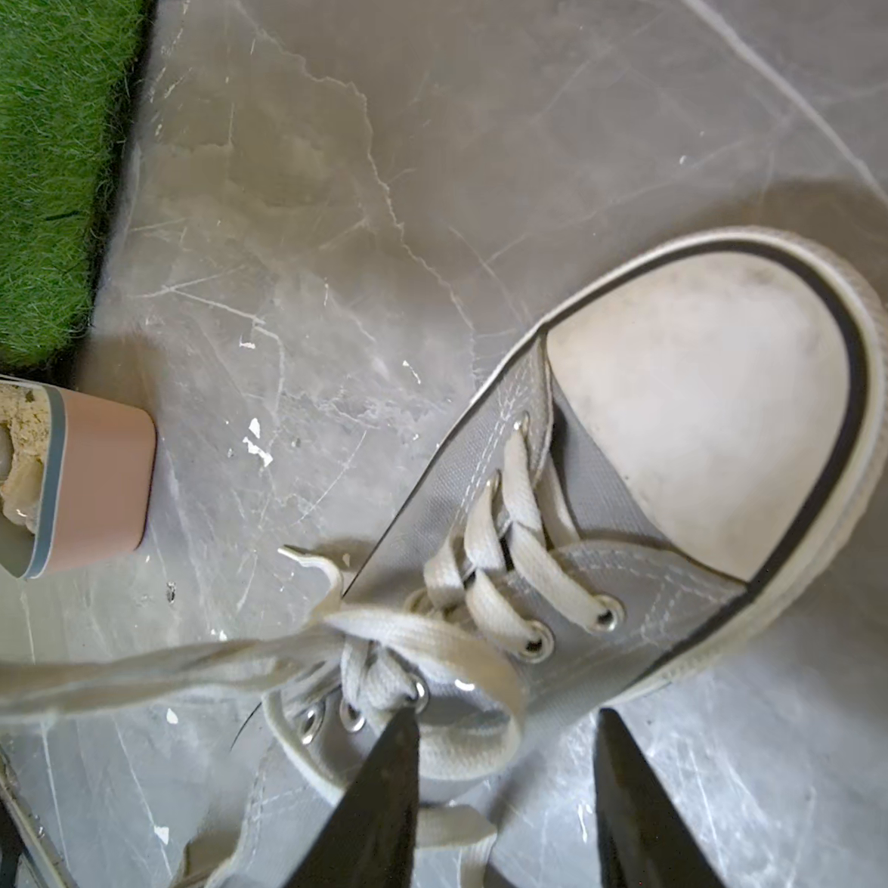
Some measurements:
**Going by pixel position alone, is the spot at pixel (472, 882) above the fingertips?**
no

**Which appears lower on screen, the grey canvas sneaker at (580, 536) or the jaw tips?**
the jaw tips

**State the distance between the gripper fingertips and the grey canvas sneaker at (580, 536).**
4.0 centimeters

